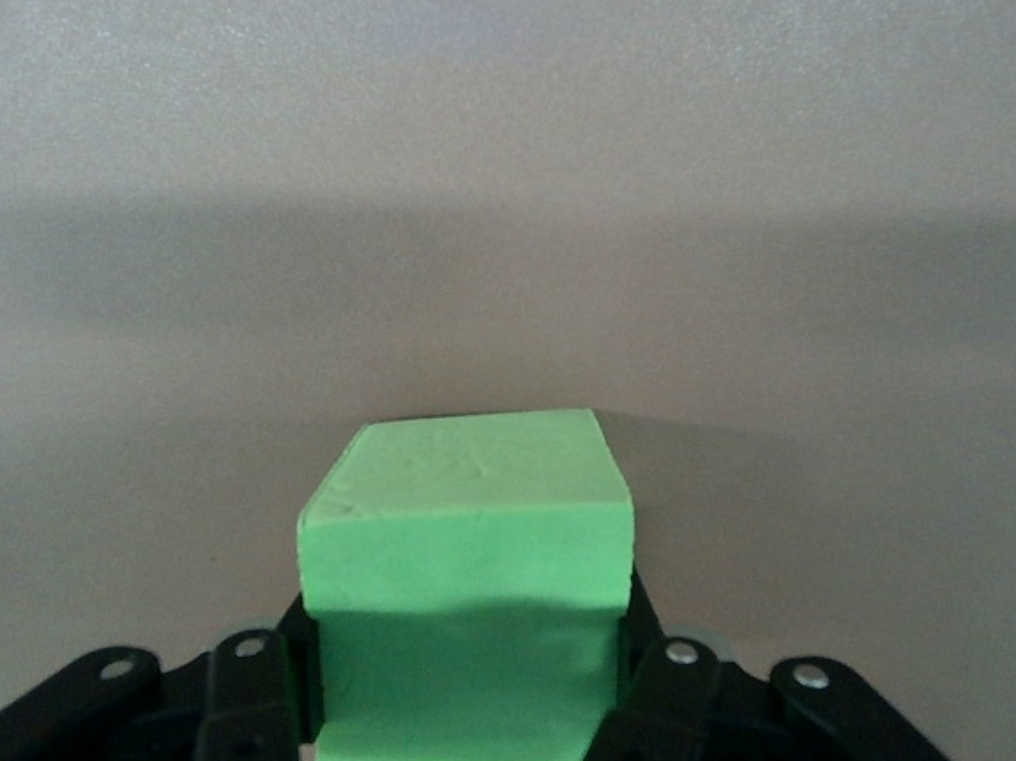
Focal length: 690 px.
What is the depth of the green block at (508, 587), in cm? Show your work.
Physical span ≈ 5.7 cm
Edge pixels: (303, 587), (629, 587)
Apparent span = 629 − 303 = 326 px
Depth = focal length × physical span ÷ apparent span = 690 × 5.7 ÷ 326 = 12.1 cm
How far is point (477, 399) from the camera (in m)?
0.173
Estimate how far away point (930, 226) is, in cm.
15.5
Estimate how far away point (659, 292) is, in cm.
16.3
